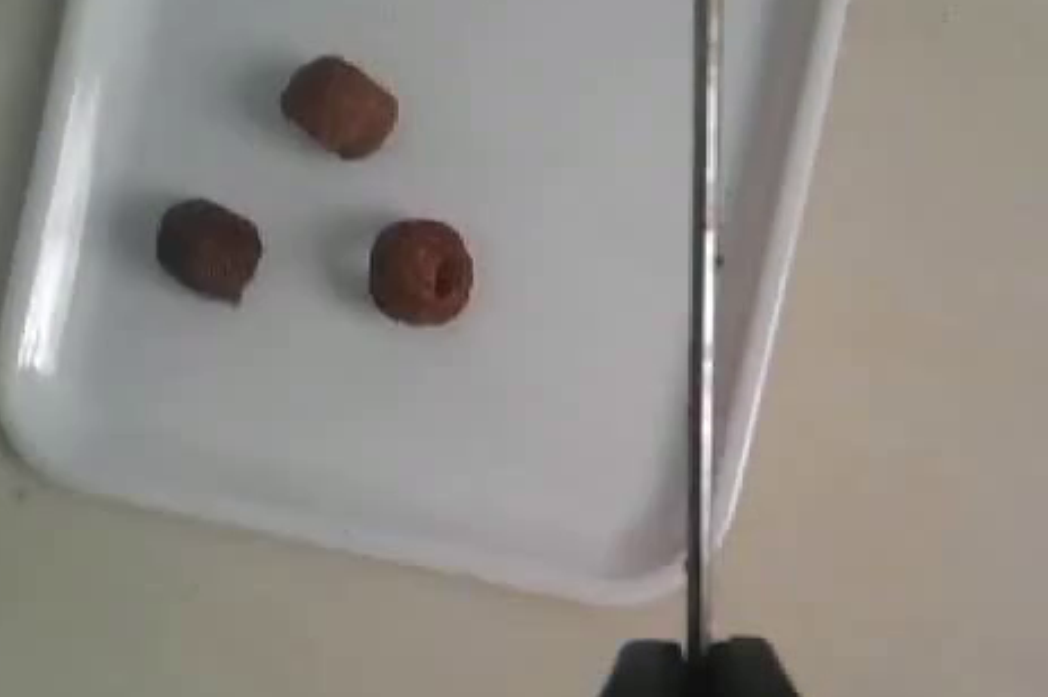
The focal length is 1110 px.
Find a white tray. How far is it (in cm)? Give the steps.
Pixel: (503, 446)
Endpoints: (19, 242), (687, 259)
Size in pixels = sqrt((687 - 19)**2 + (259 - 242)**2) = 668 px
Actual size ~ 17.1 cm
Depth = focal length * actual size / size in pixels = 1110 * 17.1 / 668 = 28.4 cm
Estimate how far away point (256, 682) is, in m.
0.29
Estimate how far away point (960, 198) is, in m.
0.28
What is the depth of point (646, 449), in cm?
28.3
